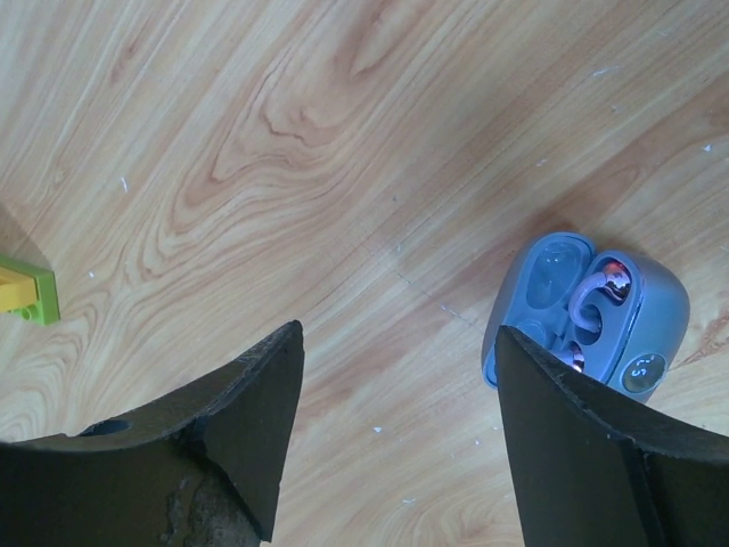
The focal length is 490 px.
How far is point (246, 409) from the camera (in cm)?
9.3
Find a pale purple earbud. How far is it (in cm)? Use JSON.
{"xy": [576, 303], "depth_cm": 15.1}
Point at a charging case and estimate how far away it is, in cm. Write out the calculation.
Location: (640, 325)
Endpoints: (493, 307), (687, 325)
Apparent span = √((687 − 493)² + (325 − 307)²) = 195 px
Actual span ≈ 5.9 cm
Distance = focal length × actual span / apparent span = 490 × 5.9 / 195 = 14.8 cm
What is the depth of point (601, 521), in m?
0.072
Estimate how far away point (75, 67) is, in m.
0.236
